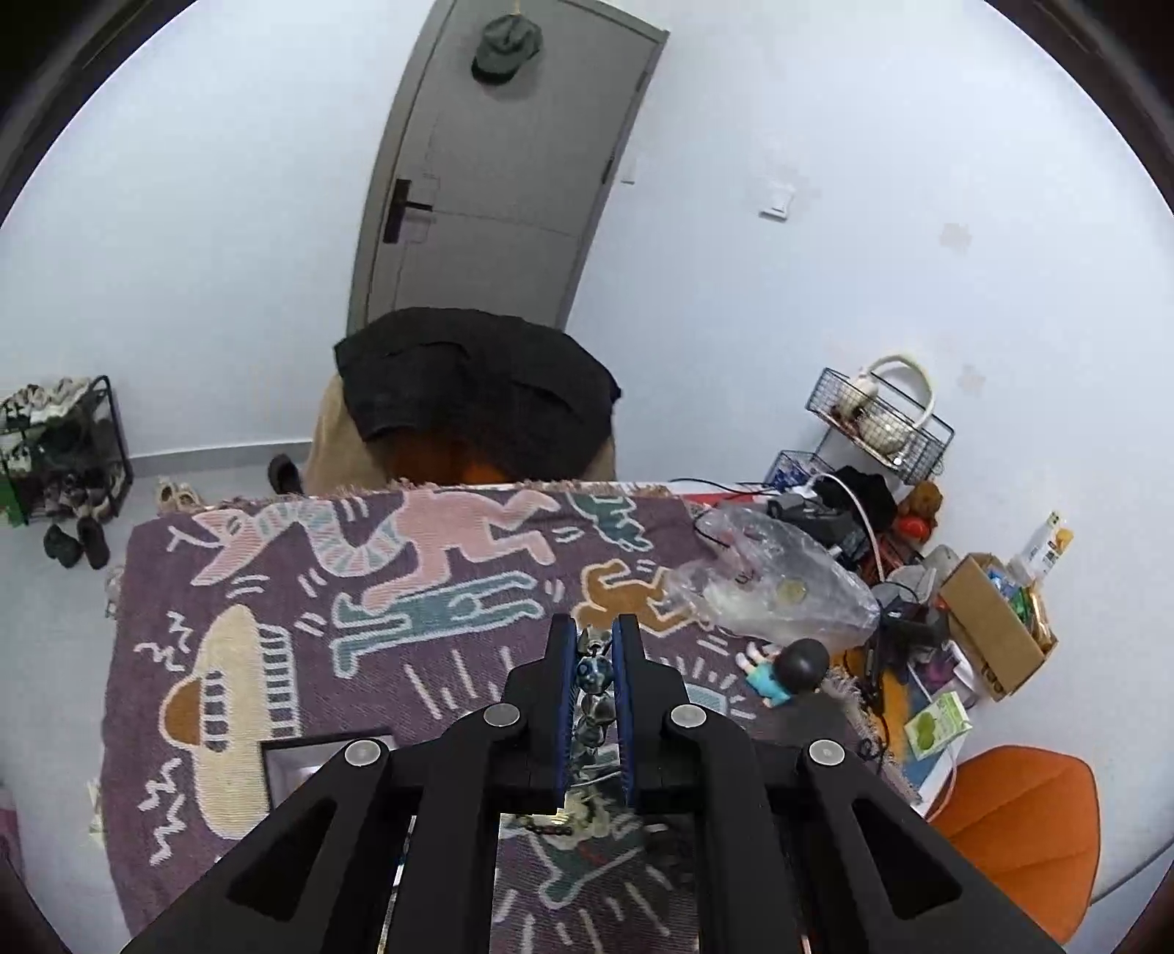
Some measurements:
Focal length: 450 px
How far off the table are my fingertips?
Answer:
~10.4 in.
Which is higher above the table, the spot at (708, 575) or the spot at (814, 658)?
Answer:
The spot at (814, 658).
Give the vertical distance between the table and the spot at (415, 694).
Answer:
~0.0 in.
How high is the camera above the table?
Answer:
~14.4 in.
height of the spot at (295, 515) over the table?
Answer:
~0.7 in.
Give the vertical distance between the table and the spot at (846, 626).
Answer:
~3.5 in.
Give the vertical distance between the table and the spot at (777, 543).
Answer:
~3.0 in.
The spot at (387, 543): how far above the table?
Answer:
~0.0 in.
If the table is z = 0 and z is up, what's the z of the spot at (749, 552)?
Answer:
~2.6 in.
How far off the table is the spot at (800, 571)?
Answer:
~3.0 in.
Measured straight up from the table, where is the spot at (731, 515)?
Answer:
~3.2 in.
